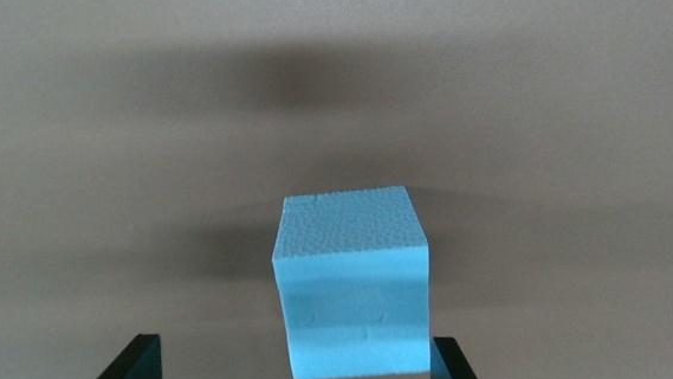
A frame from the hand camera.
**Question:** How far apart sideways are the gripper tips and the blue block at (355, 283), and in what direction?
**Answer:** Right by 2.1 centimeters

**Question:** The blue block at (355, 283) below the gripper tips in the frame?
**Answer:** No

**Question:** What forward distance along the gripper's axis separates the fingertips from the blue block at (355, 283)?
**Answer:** Around 1.4 centimeters

